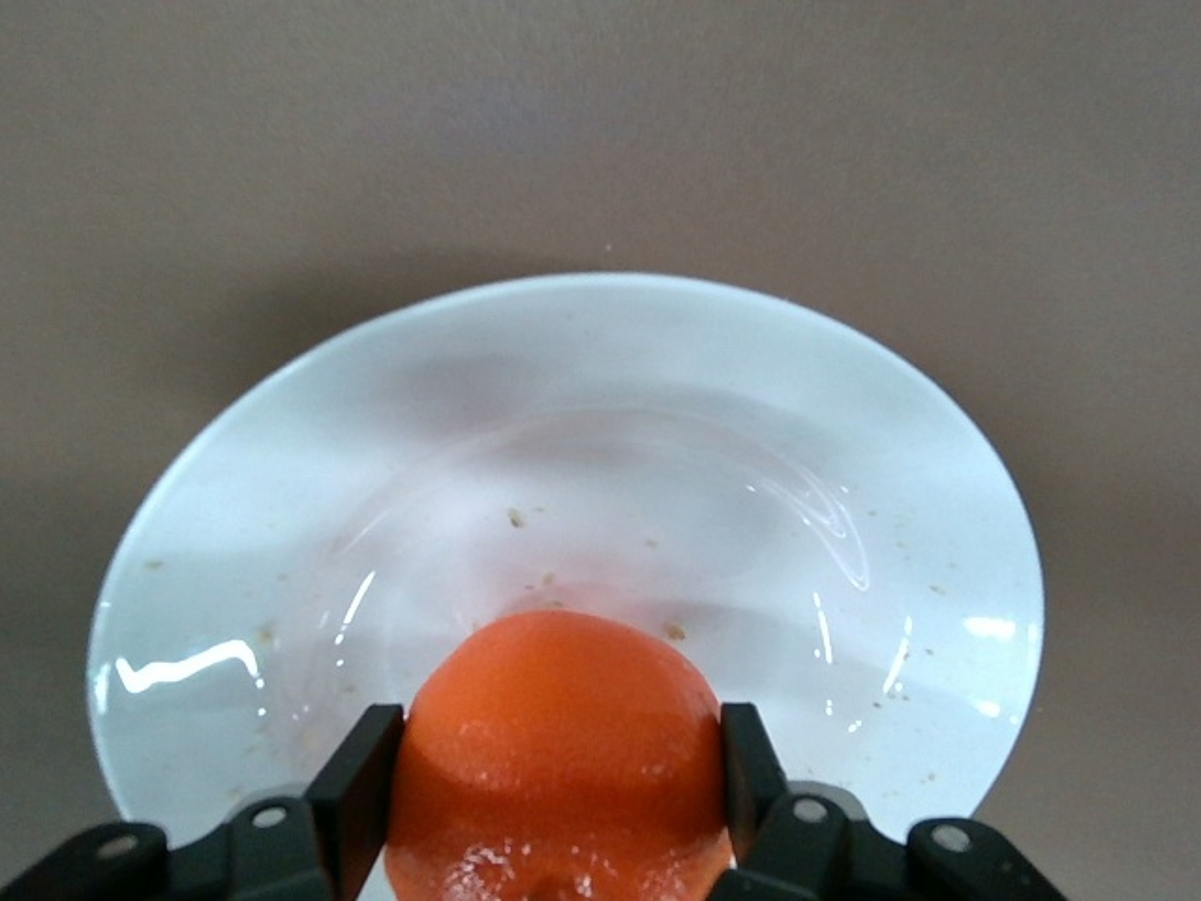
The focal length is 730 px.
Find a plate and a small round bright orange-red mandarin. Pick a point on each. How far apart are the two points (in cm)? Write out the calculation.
Plate: pixel (682, 458), depth: about 18.1 cm
Small round bright orange-red mandarin: pixel (560, 778), depth: about 13.1 cm
Offset in the image plane: about 6.4 cm
Depth offset = 18.1 - 13.1 = 5.0 cm
Distance = sqrt(offset in the image plane^2 + depth offset^2) = sqrt(6.4^2 + 5.0^2) = 8.1 cm
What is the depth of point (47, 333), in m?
0.16
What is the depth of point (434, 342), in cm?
13.7
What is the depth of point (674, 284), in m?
0.13
